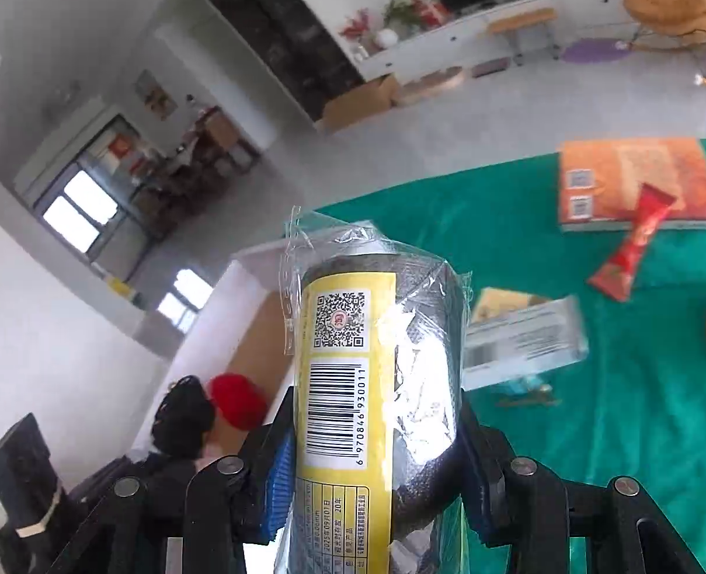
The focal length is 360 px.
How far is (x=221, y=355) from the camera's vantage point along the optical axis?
607 millimetres

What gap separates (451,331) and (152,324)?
10.764 feet

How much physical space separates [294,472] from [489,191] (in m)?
0.48

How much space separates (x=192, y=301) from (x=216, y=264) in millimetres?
346

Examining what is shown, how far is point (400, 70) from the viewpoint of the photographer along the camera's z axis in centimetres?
255.3

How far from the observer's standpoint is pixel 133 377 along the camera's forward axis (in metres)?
1.79

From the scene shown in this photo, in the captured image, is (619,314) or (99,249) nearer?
(619,314)

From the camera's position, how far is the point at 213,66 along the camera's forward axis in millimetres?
3610

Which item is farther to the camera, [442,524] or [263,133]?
[263,133]

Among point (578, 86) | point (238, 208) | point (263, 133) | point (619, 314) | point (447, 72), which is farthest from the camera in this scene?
point (263, 133)

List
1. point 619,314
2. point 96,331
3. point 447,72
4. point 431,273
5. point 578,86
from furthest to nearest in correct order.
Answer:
point 447,72
point 96,331
point 578,86
point 619,314
point 431,273

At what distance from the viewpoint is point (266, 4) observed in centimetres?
240.6

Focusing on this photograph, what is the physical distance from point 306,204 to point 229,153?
2.22 metres

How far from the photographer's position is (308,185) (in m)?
2.54

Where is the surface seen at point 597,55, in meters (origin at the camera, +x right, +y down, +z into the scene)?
(1.438, -1.432, 1.458)

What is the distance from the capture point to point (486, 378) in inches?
10.22

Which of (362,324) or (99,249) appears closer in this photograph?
(362,324)

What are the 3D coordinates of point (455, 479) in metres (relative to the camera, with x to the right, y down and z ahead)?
(0.028, 0.053, 0.087)

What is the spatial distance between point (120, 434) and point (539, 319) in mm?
2168

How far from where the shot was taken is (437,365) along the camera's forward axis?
0.319 ft

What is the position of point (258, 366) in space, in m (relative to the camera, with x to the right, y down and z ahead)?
(-0.157, 0.129, 0.572)

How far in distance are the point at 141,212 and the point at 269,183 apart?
2.66 metres

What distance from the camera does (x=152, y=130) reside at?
4491 millimetres
